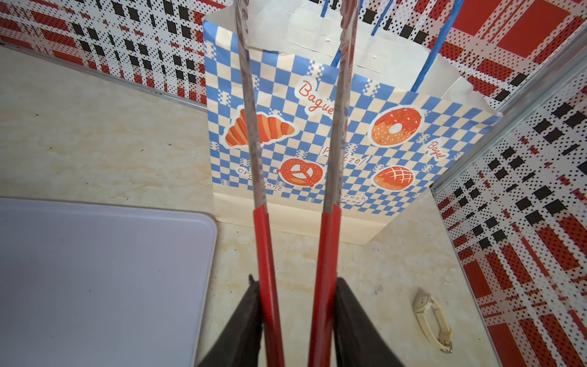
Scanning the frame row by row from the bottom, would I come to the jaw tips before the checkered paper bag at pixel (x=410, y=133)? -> Yes.
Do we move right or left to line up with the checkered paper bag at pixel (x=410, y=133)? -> Should be right.
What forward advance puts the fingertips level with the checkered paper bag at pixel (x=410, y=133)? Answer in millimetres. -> 139 mm ahead.
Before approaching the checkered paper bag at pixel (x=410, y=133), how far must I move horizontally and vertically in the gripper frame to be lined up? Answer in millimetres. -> The gripper should go 115 mm to the right and 34 mm up.
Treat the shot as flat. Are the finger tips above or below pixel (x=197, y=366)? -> In the shot, the finger tips are above pixel (x=197, y=366).
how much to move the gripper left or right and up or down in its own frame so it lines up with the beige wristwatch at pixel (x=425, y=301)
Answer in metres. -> The alignment correction needed for the beige wristwatch at pixel (x=425, y=301) in the gripper's frame is 0.208 m to the right and 0.226 m down.
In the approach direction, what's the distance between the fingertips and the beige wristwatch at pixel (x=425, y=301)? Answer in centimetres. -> Something like 14.9 cm.
